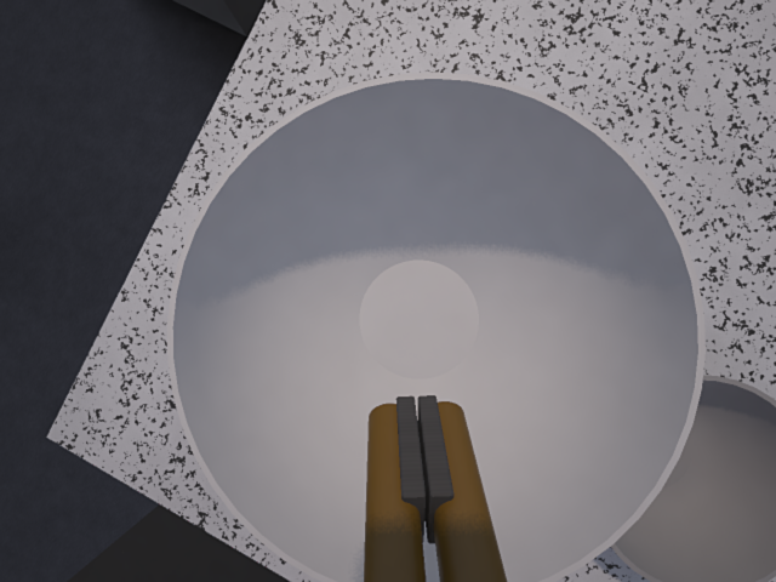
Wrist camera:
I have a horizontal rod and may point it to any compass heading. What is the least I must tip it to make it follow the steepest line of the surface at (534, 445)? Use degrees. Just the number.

61

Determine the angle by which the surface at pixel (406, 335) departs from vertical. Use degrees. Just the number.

90

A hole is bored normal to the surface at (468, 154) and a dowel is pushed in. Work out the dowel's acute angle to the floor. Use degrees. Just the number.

26

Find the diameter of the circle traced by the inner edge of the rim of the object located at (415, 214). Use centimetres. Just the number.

22

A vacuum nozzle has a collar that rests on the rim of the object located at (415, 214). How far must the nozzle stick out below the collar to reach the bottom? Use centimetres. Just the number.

12

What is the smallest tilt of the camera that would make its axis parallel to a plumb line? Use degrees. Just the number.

4

